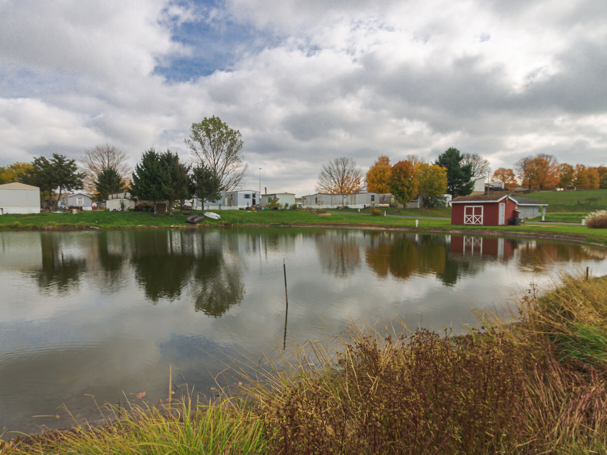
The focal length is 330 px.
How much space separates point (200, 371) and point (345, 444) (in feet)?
14.5

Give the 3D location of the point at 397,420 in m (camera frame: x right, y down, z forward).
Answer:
(0.76, 1.55, 2.63)

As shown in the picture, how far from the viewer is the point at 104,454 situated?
8.63 feet

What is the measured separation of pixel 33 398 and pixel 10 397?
39 centimetres

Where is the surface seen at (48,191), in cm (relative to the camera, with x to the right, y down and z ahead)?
(-4018, -563, 5201)

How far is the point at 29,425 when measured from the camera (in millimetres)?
4724

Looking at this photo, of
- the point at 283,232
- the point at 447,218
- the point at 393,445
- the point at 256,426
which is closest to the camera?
the point at 393,445

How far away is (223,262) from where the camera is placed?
1773cm

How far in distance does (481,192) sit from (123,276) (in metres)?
77.7

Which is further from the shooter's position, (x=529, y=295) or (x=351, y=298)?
(x=351, y=298)

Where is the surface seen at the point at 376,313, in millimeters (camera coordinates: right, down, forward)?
(2015, 2398, 9110)

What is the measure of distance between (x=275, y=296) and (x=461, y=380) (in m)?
8.41

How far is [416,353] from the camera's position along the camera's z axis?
337cm

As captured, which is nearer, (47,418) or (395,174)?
(47,418)

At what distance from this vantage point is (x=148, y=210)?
161ft

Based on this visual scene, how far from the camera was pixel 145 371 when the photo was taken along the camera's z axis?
6248 millimetres

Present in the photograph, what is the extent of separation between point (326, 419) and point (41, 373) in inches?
243

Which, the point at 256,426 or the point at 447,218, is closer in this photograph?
the point at 256,426

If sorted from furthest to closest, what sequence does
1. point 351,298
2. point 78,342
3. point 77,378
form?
point 351,298 > point 78,342 > point 77,378

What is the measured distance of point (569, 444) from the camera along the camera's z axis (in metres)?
2.67

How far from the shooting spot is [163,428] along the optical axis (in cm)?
309

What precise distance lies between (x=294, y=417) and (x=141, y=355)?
5.42m

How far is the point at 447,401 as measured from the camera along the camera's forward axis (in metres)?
2.78
